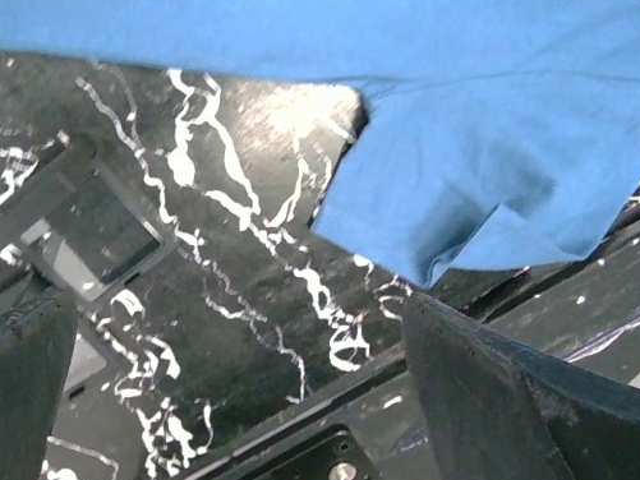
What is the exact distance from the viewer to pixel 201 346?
34.6cm

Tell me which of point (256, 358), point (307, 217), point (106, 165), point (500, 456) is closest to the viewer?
point (500, 456)

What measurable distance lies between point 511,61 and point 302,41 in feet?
0.38

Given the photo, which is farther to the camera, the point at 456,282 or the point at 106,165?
the point at 456,282

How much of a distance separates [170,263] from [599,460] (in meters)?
0.27

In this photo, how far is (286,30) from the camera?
279mm

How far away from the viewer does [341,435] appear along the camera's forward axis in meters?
0.41

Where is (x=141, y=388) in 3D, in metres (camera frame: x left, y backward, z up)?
(0.116, -0.347, -0.097)

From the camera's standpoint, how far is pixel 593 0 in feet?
1.02

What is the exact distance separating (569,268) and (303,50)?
0.24 metres

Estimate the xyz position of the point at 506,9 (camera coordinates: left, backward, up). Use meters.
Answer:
(-0.097, -0.304, 0.122)

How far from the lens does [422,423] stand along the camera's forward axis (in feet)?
1.39

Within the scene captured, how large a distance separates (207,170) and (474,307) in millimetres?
206

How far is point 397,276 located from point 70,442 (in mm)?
242

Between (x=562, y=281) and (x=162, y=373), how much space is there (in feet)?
0.92

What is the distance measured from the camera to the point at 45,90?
262mm

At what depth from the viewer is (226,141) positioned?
0.30 m

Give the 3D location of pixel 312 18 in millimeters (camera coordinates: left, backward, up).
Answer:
(4, -281, 112)

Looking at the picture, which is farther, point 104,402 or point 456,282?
point 456,282

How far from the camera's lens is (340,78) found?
294 mm

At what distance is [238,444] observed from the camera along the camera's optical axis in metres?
0.39

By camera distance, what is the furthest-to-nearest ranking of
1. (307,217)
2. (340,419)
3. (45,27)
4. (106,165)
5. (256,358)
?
1. (340,419)
2. (256,358)
3. (307,217)
4. (106,165)
5. (45,27)

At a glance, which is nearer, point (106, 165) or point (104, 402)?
point (106, 165)
